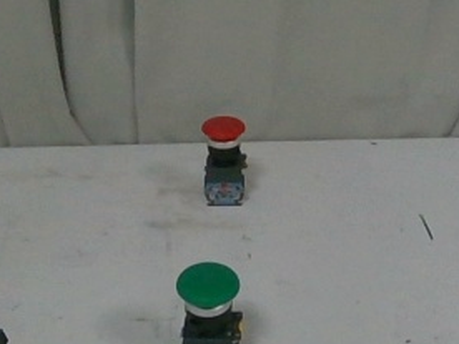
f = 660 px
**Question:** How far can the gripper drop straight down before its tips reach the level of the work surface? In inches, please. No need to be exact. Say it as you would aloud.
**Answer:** Ten inches

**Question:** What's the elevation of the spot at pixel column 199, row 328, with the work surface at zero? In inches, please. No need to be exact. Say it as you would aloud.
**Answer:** Two inches

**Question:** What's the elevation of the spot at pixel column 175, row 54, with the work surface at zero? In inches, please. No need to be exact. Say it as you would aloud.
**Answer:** Four inches

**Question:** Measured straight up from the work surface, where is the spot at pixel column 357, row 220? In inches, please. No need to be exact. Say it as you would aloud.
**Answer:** Zero inches

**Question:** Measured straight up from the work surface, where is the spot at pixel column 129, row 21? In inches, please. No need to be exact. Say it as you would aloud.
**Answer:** Six inches

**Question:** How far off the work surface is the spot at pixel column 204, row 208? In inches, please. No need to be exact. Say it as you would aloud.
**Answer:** Zero inches

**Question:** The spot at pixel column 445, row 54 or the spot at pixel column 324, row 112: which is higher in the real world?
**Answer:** The spot at pixel column 445, row 54

